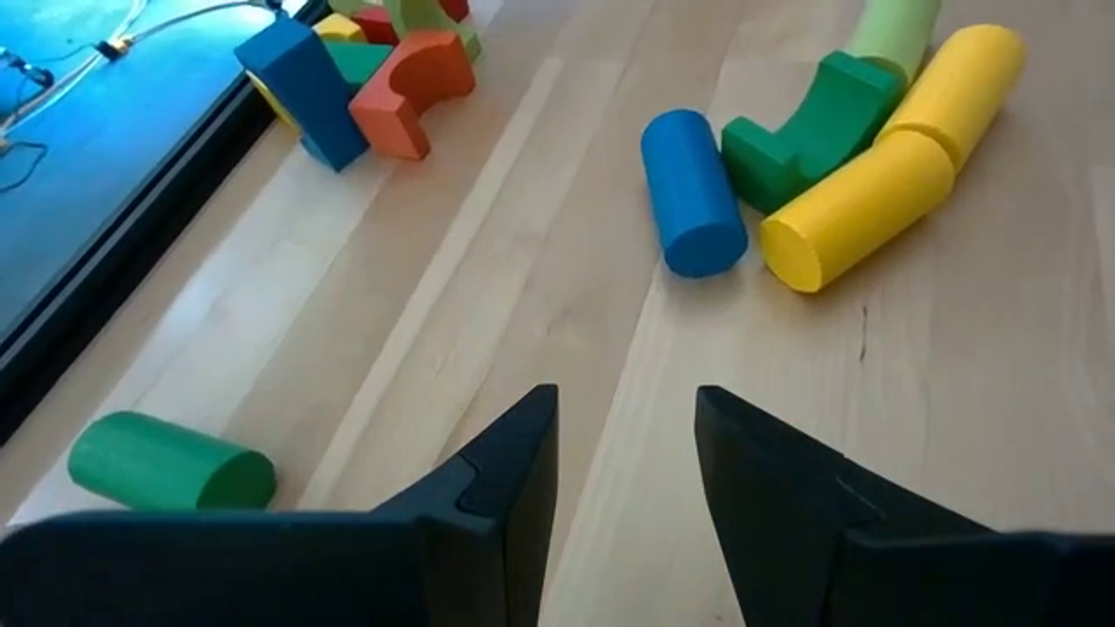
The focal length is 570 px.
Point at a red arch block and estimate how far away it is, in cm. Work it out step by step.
Position in the image: (424, 77)
Opposite edges: (373, 146), (461, 40)
Span in the image = sqrt((461 - 373)^2 + (146 - 40)^2) = 138 px
Actual span: about 6.8 cm
Distance from the camera = focal length * actual span / span in the image = 570 * 6.8 / 138 = 28.1 cm
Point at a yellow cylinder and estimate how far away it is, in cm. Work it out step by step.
Position in the image: (959, 94)
Opposite edges: (924, 73), (992, 119)
Span in the image = sqrt((992 - 924)^2 + (119 - 73)^2) = 82 px
Actual span: about 2.8 cm
Distance from the camera = focal length * actual span / span in the image = 570 * 2.8 / 82 = 19.5 cm
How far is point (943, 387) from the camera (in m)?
0.172
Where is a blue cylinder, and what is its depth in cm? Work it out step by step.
Position in the image: (702, 234)
Opposite edges: (652, 202), (729, 183)
Span in the image = sqrt((729 - 652)^2 + (202 - 183)^2) = 79 px
Actual span: about 2.8 cm
Distance from the camera = focal length * actual span / span in the image = 570 * 2.8 / 79 = 20.2 cm
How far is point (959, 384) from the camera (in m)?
0.171
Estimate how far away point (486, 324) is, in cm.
21.7
